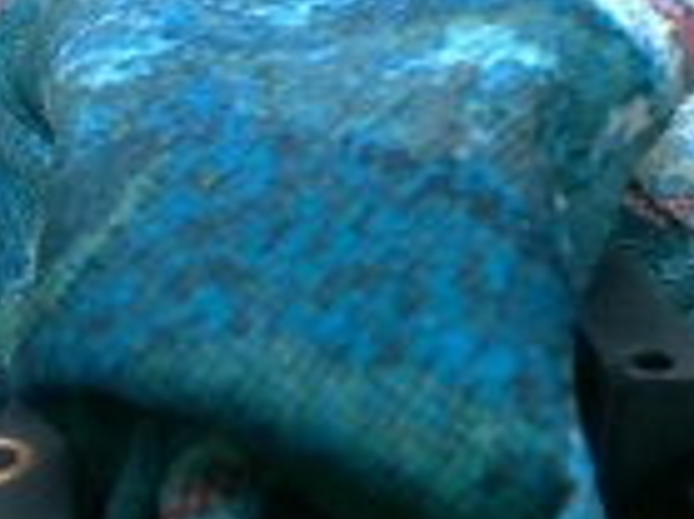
the spot at pixel (112,326) camera distance (centimetres)	7.1
lens-to-spot at pixel (107,356) distance (centimetres)	7.1
the spot at pixel (112,222) depth (centimetres)	7.4
lens-to-spot at pixel (107,97) distance (centimetres)	8.1
distance camera to the spot at pixel (556,247) (centimetres)	7.7
the spot at pixel (376,197) distance from viewpoint (centimetres)	7.2
the spot at pixel (466,162) observed depth (centimetres)	7.3
